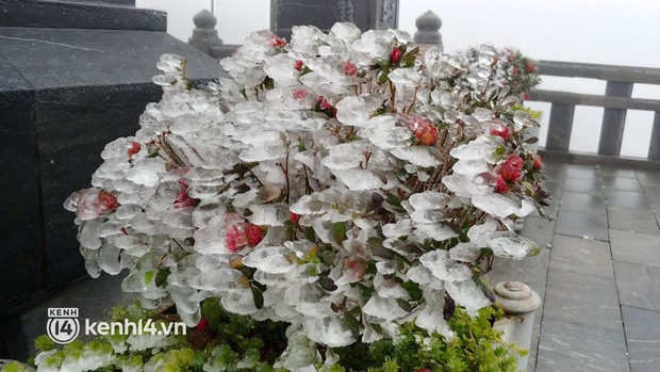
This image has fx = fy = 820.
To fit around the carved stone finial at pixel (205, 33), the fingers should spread 164 mm.
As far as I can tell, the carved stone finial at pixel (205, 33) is 4546 mm from the camera.
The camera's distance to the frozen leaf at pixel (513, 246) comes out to 839 mm.
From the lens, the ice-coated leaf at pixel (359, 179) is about 858 mm away.
